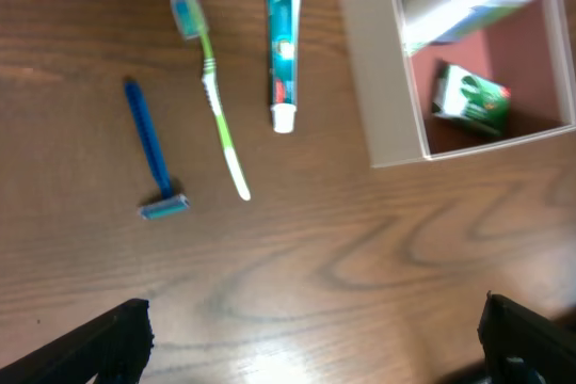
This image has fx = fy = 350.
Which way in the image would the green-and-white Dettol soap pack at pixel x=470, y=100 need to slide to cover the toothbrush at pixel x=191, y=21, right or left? left
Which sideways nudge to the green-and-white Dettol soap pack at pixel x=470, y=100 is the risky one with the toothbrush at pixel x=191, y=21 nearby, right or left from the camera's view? left
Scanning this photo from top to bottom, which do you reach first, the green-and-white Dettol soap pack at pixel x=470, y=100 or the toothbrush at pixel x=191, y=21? the toothbrush
